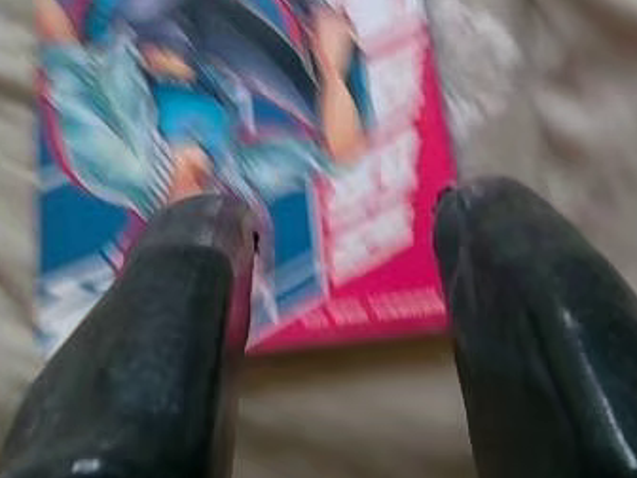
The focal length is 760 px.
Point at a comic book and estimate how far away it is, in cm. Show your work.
Position in the image: (232, 19)
Endpoints: (38, 86), (436, 86)
Size in the image = 436 − 38 = 398 px
Physical size ≈ 14.9 cm
Depth = focal length × physical size / size in the image = 760 × 14.9 / 398 = 28.5 cm
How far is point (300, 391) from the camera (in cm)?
26.5
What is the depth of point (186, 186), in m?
0.275
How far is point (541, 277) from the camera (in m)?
0.071
